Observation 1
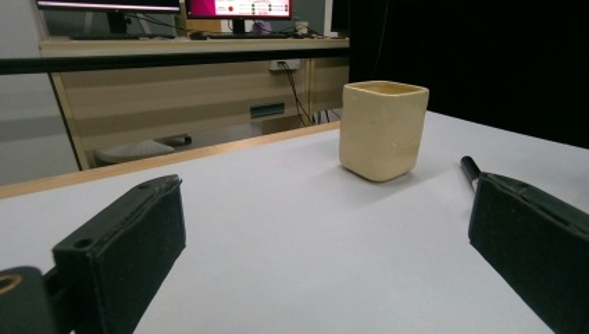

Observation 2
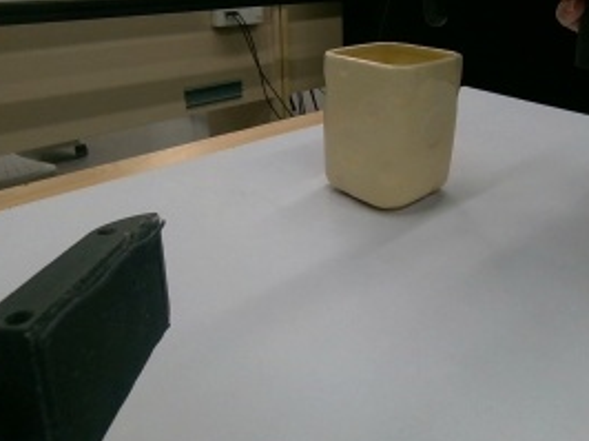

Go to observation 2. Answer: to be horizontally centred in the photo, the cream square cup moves left.
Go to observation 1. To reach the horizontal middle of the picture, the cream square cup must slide left.
